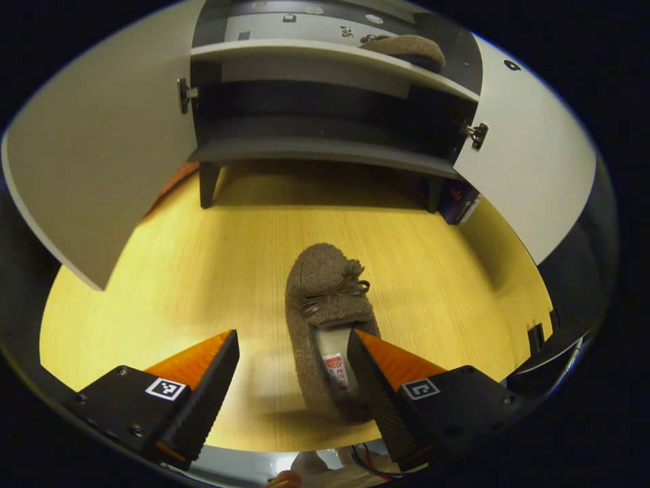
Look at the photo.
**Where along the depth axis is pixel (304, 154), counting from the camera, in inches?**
11.1 in

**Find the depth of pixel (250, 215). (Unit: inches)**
13.2 in

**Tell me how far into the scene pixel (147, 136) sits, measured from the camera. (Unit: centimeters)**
11.6 cm

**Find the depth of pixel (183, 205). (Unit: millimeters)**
326 mm

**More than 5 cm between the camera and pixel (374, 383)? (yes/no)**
Yes

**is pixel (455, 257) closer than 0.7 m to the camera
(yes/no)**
Yes

